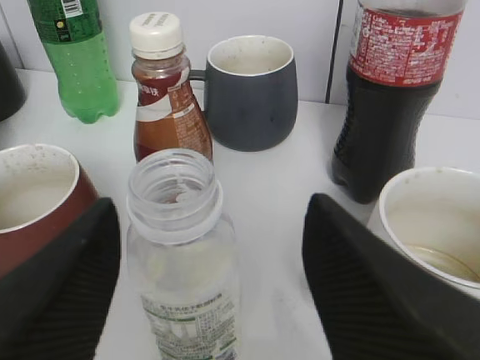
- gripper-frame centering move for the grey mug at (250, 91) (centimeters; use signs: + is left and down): [-3.5, 2.5]
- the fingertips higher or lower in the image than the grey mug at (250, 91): lower
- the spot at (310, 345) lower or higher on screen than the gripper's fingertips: lower
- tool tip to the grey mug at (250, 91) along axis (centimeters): 22.0
